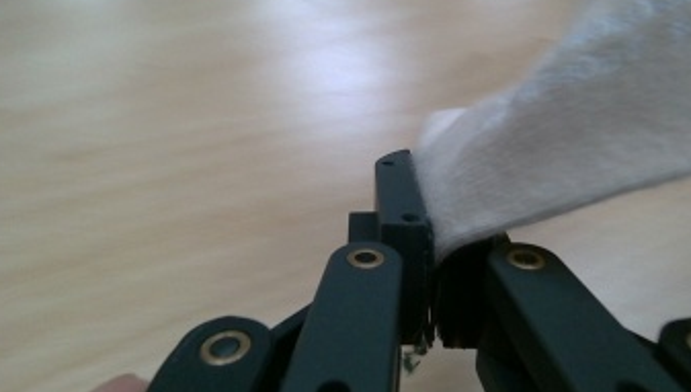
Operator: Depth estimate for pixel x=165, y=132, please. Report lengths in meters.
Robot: 0.221 meters
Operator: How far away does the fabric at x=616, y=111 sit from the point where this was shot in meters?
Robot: 0.089 meters
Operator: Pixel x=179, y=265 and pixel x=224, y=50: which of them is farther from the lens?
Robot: pixel x=224, y=50
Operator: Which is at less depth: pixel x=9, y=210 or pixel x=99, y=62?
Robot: pixel x=9, y=210
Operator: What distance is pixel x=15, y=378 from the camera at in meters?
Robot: 0.148 meters
